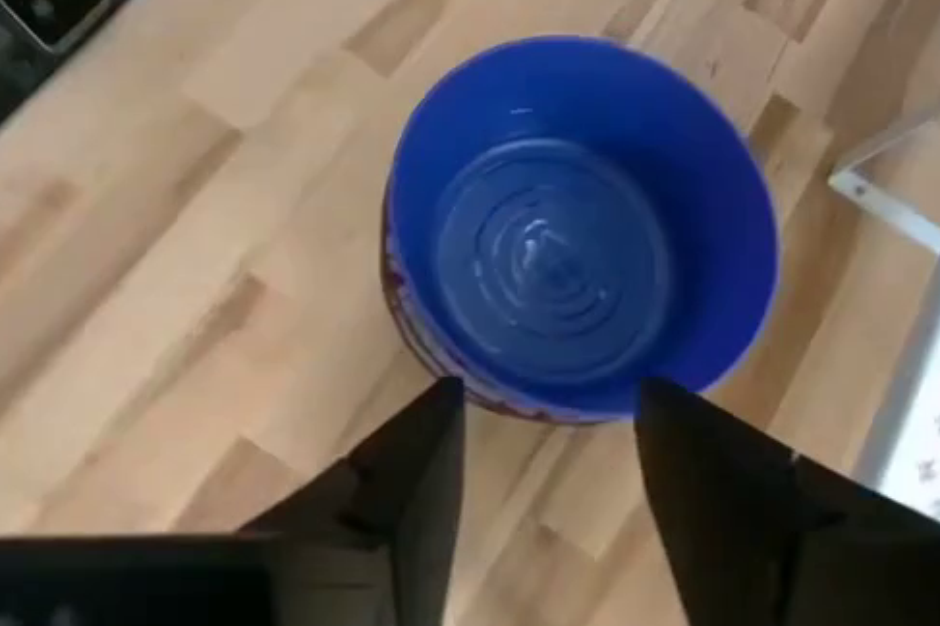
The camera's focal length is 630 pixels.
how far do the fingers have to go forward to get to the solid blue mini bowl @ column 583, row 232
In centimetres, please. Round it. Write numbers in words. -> Eleven centimetres.
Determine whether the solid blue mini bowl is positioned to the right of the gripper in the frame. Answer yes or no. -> Yes.
